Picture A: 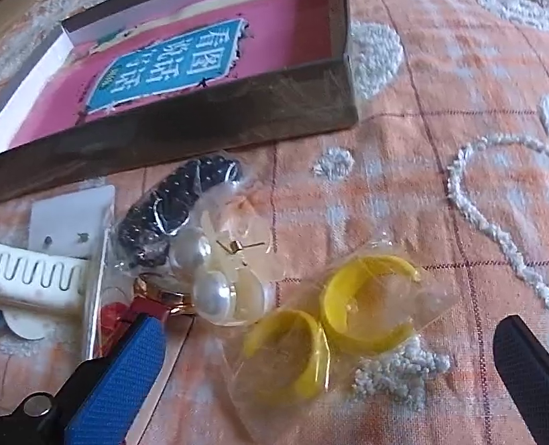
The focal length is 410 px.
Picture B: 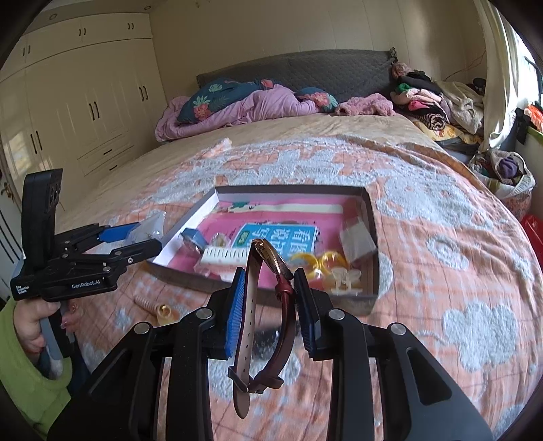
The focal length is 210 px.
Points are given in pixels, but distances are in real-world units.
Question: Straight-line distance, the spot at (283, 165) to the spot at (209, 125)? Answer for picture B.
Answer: Approximately 1160 mm

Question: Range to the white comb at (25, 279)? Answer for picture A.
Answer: Approximately 170 mm

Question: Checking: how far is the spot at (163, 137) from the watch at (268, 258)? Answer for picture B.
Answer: Approximately 1808 mm

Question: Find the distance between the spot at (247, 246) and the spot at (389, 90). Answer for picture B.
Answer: Approximately 1998 mm

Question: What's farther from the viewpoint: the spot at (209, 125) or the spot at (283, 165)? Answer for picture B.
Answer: The spot at (209, 125)

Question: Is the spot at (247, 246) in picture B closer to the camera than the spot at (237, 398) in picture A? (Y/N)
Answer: N

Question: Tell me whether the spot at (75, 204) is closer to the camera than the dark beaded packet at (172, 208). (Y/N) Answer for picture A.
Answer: N

